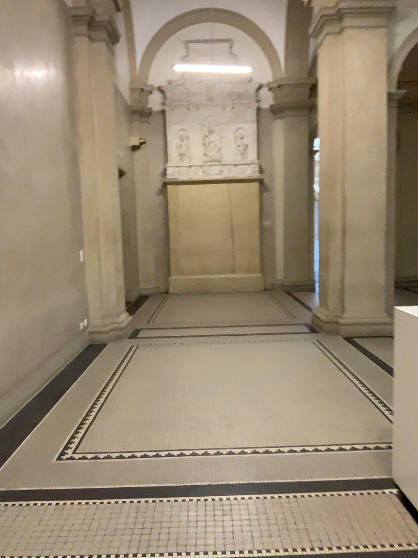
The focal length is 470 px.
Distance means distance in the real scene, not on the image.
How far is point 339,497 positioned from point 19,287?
2.96 m

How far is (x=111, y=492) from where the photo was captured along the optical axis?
8.47 ft

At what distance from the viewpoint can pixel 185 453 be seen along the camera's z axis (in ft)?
9.88

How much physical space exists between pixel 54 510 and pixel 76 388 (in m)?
1.94

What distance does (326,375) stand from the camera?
4.48m

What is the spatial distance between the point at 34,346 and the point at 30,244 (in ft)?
3.05

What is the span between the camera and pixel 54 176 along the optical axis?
493cm

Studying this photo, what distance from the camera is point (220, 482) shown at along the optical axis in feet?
8.73

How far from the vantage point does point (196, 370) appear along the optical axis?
187 inches

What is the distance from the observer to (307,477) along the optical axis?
269 centimetres

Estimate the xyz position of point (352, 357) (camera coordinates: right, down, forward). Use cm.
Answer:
(152, 85, 498)

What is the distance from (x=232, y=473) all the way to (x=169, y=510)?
0.49m

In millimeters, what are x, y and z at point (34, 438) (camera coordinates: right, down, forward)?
(-1237, 1134, 3301)

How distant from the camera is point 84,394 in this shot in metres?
4.15

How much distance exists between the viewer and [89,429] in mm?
3416

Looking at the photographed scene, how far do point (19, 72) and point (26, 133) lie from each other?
1.65 ft

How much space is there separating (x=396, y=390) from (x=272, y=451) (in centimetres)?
93

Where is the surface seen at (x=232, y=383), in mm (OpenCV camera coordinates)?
(214, 983, 4328)
